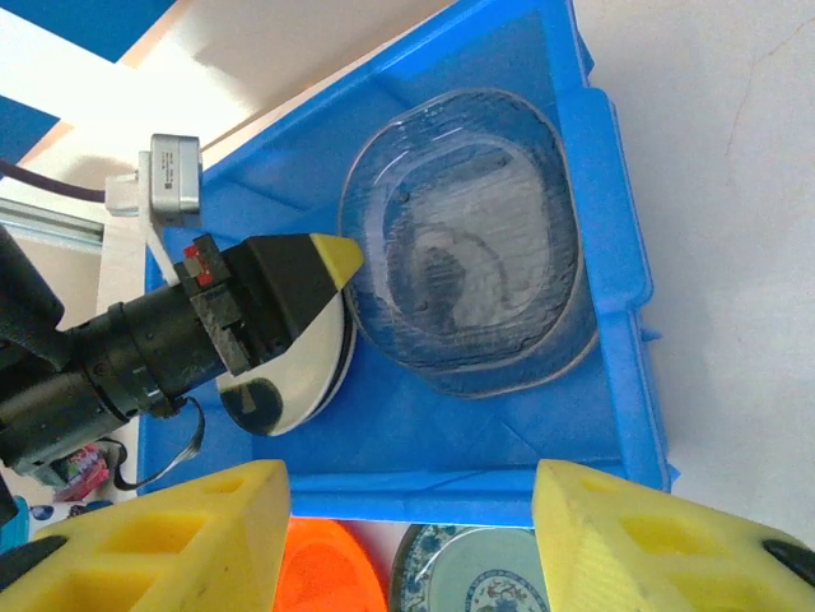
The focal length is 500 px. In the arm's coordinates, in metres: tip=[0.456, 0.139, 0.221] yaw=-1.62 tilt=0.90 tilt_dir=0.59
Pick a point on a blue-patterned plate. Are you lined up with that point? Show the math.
Blue-patterned plate: pixel (451, 568)
Spot straight below the gripper: (651, 440)
Gap right in the picture ≈ -0.120 m
Gap up in the picture ≈ -0.080 m
Picture right, in the arm's axes = (cos(yaw), sin(yaw)) = (cos(-1.62), sin(-1.62)) = (-0.049, -0.999)
Picture up, in the arm's axes = (-sin(yaw), cos(yaw)) = (0.999, -0.049)
Move = gap right × picture right + gap up × picture up = -0.120 × (-0.049, -0.999) + (-0.080) × (0.999, -0.049) = (-0.074, 0.124) m
Goal = tip + move = (0.456, 0.139) + (-0.074, 0.124) = (0.382, 0.263) m
Length of the move = √((-0.074)² + 0.124²) = 0.144 m
Lined up (within 0.02 m)? 0.144 ≥ 0.02, so no
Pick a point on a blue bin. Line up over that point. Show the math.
Blue bin: pixel (417, 455)
Spot straight below the gripper: (651, 440)
Gap right in the picture ≈ -0.144 m
Gap up in the picture ≈ -0.014 m
Picture right, in the arm's axes = (cos(yaw), sin(yaw)) = (cos(-1.62), sin(-1.62)) = (-0.049, -0.999)
Picture up, in the arm's axes = (-sin(yaw), cos(yaw)) = (0.999, -0.049)
Move = gap right × picture right + gap up × picture up = -0.144 × (-0.049, -0.999) + (-0.014) × (0.999, -0.049) = (-0.007, 0.145) m
Goal = tip + move = (0.456, 0.139) + (-0.007, 0.145) = (0.449, 0.284) m
Length of the move = √((-0.007)² + 0.145²) = 0.145 m
Lined up to begin with (within 0.02 m)? 0.145 ≥ 0.02, so no
